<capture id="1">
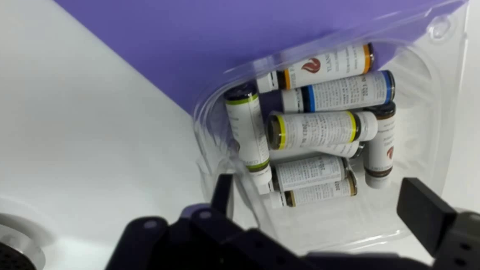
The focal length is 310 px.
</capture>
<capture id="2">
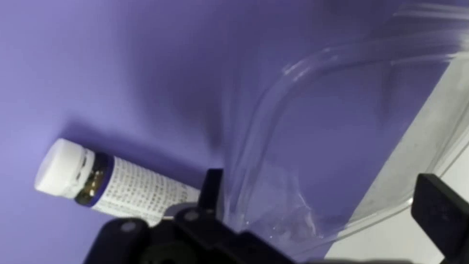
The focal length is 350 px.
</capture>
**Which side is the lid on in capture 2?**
left

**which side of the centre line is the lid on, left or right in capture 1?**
right

